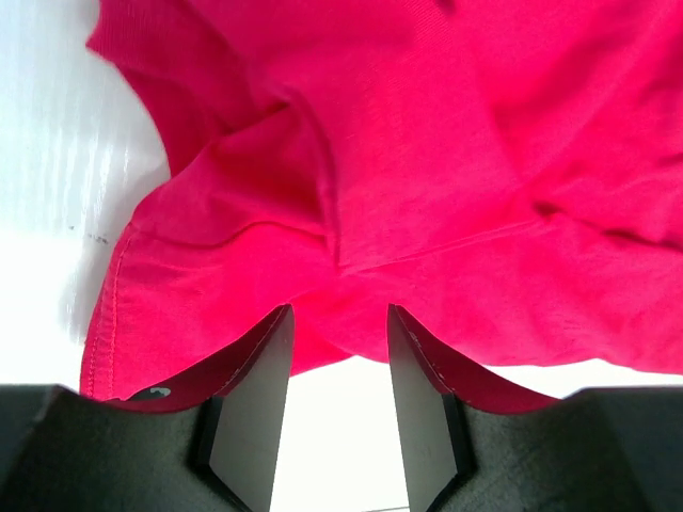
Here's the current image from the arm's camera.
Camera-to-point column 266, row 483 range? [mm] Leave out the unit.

95

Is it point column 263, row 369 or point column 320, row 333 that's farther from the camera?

point column 320, row 333

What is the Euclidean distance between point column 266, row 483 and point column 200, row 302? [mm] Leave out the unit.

98

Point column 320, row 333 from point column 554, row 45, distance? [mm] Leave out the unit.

165

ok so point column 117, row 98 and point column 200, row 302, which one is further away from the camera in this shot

point column 200, row 302

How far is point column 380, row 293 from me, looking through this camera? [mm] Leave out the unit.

210

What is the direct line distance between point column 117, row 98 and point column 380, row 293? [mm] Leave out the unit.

138

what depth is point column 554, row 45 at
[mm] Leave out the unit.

158

